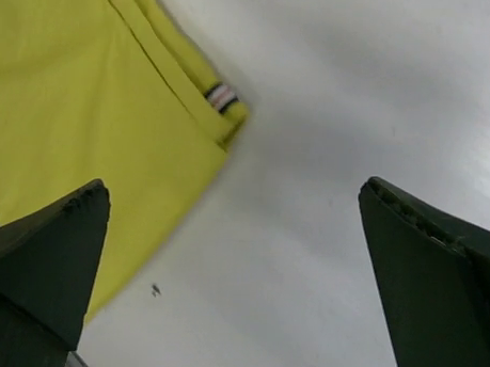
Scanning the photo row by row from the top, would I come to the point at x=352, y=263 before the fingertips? No.
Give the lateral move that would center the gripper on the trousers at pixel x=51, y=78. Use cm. Laterally, the trousers at pixel x=51, y=78 lies away from the gripper tips by 15.6 cm left.
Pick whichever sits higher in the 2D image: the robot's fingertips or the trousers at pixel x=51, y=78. The trousers at pixel x=51, y=78 is higher in the 2D image.
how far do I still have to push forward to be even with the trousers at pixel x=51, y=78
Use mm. The approach depth from the fingertips to the trousers at pixel x=51, y=78 is about 186 mm.
